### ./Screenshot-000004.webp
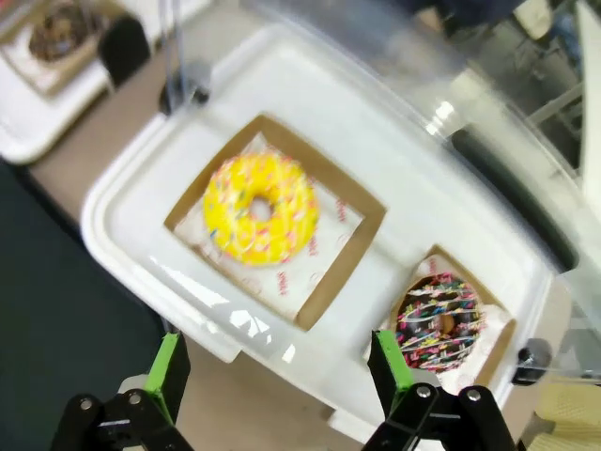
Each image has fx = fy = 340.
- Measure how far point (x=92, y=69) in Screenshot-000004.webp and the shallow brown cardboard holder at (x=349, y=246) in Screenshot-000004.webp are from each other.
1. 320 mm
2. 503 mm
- 1
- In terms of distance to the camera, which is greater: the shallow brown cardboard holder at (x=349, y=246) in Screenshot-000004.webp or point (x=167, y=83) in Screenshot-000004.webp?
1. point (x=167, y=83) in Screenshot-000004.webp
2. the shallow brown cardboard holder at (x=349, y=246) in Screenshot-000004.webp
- 2
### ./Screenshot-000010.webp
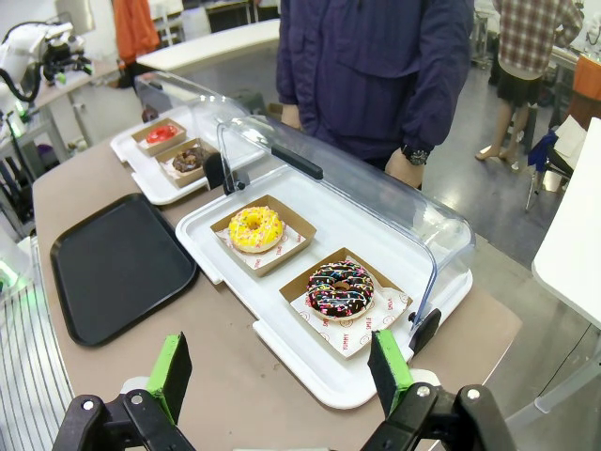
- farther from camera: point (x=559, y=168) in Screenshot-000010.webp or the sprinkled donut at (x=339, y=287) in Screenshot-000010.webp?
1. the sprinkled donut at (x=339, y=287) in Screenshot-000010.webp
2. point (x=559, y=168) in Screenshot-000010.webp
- 2
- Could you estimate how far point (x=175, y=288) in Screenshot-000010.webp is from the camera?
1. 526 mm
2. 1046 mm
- 1
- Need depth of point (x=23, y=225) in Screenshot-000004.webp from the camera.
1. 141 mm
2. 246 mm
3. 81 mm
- 2
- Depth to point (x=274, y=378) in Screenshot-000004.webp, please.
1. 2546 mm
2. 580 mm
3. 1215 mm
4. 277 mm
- 4
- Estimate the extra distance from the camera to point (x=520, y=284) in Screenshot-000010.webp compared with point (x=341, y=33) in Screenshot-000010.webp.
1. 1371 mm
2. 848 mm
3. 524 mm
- 2
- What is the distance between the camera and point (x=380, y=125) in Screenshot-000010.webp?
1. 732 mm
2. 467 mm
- 1
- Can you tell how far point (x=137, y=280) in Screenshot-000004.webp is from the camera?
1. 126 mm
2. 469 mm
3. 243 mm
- 3
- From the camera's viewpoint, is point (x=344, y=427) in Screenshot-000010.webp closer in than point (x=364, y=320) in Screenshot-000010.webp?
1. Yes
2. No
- 1
